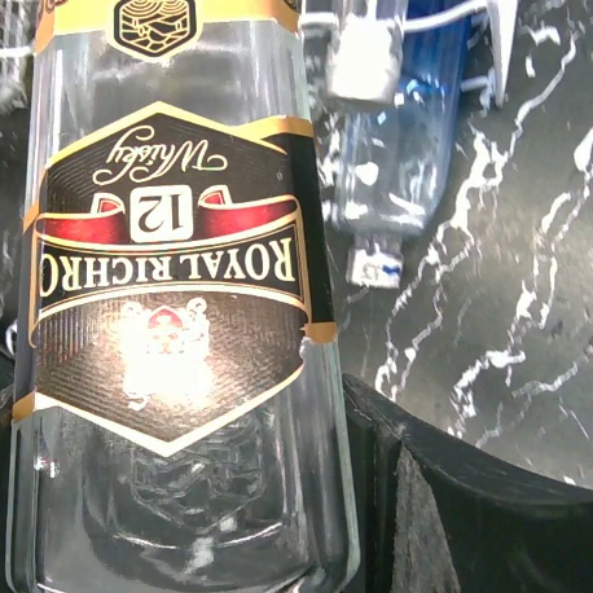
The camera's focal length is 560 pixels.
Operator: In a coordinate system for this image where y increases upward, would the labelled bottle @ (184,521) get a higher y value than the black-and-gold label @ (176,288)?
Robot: no
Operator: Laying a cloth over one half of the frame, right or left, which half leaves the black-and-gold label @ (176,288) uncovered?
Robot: right
